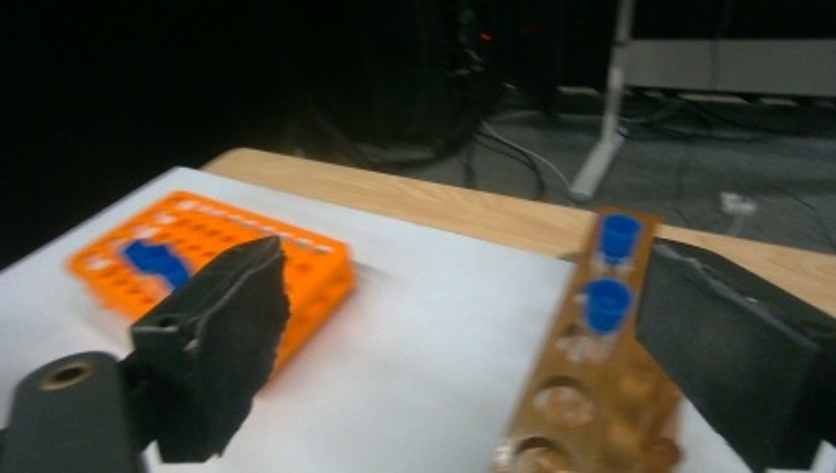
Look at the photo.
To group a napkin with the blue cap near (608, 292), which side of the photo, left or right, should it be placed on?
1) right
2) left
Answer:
1
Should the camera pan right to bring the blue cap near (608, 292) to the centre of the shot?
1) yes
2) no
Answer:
1
